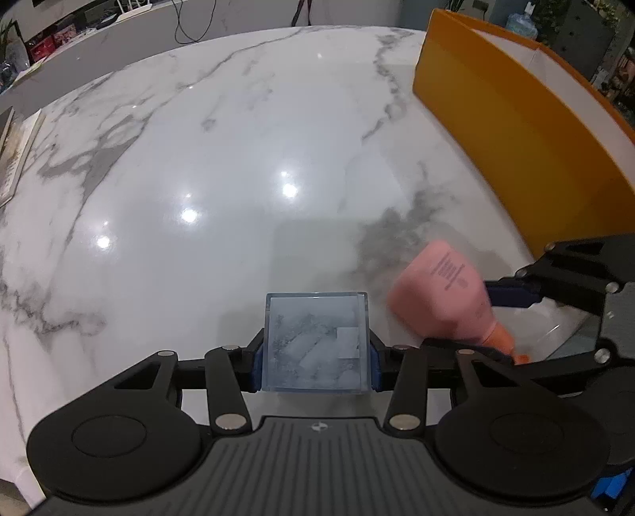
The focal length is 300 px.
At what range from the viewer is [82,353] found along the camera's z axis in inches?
5.77

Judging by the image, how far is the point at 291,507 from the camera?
3.8cm

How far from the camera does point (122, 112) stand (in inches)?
10.10

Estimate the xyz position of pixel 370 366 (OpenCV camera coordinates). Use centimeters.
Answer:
(2.1, 4.1, 11.3)

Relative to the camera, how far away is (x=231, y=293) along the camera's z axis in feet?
0.565

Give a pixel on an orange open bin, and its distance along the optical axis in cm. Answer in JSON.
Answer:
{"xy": [528, 131], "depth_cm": 16.3}

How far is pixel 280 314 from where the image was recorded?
12.5 cm

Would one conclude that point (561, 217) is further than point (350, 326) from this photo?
Yes

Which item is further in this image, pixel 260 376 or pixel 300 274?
pixel 300 274

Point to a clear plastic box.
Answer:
(316, 341)

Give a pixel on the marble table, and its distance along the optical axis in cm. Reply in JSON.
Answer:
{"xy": [222, 167], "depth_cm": 21.6}

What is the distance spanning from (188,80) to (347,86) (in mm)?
191

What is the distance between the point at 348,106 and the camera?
26.2 centimetres

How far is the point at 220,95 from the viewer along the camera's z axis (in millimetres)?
265

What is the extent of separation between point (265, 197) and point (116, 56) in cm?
140.6

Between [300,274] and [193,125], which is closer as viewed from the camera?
[300,274]

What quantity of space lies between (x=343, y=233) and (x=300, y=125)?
11.8 cm

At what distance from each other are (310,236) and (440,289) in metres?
0.090

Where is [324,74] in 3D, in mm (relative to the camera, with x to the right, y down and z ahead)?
(6, -218, 292)

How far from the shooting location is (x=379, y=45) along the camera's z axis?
0.354 metres

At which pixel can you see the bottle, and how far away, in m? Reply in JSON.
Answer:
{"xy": [445, 298], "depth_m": 0.136}
